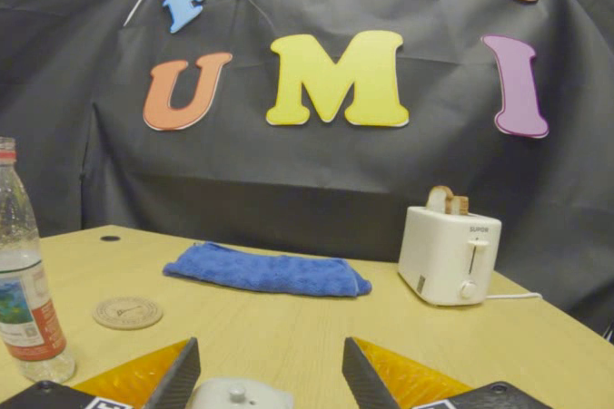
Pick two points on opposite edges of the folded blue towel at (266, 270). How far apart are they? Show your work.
Physical span ≈ 35.0 cm
Edge pixels: (175, 259), (370, 284)
Span in pixels = √((370 - 175)² + (284 - 259)²) = 197 px
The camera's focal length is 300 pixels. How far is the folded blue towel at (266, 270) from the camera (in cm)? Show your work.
Depth = focal length · physical span / span in pixels = 300 · 35.0 / 197 = 53.3 cm
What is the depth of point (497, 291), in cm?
46.3
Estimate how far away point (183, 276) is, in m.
0.505
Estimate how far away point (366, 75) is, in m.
0.630
